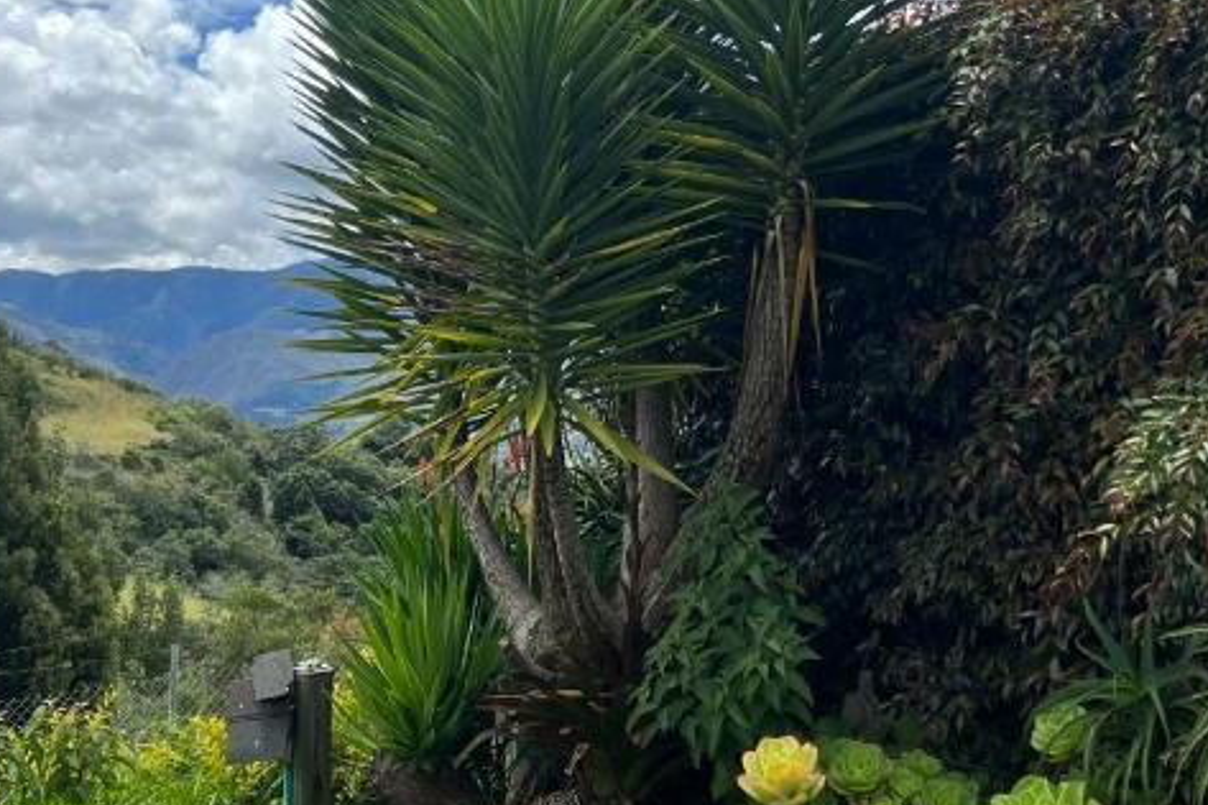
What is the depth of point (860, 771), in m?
4.586
